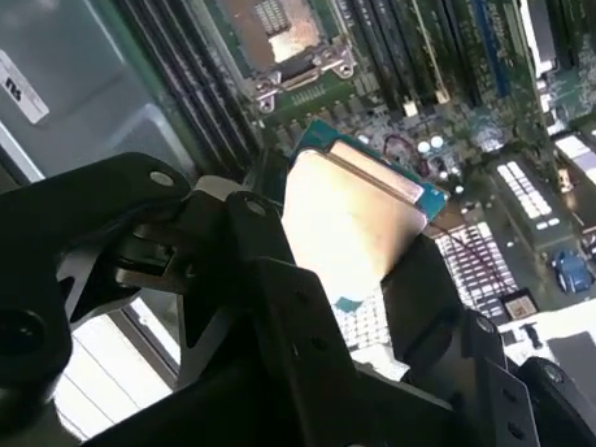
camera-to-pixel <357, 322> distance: 28.6 cm.
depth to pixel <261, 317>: 8.0 cm.
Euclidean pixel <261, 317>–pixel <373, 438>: 2.5 cm.
